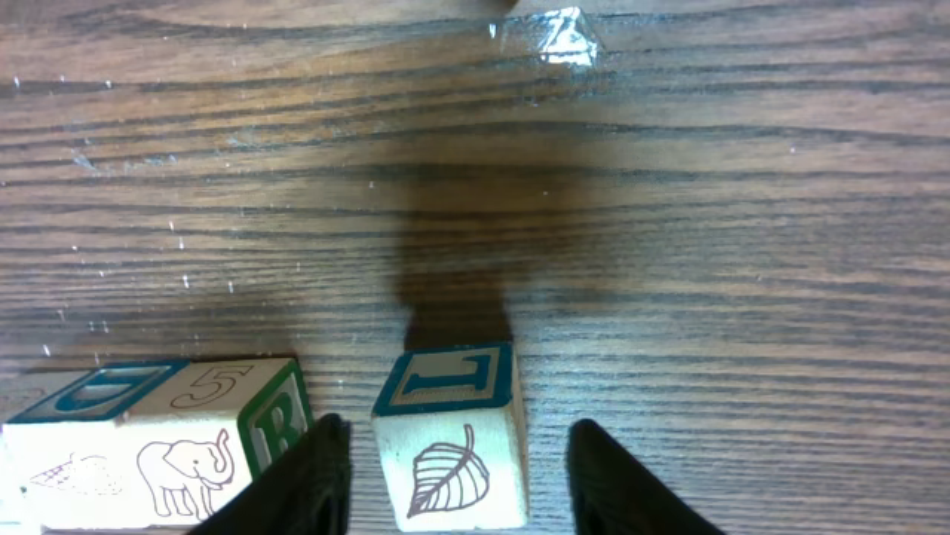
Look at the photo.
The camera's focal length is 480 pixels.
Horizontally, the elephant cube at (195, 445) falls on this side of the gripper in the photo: left
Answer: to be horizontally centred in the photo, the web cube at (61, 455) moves right.
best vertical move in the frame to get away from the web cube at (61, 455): up
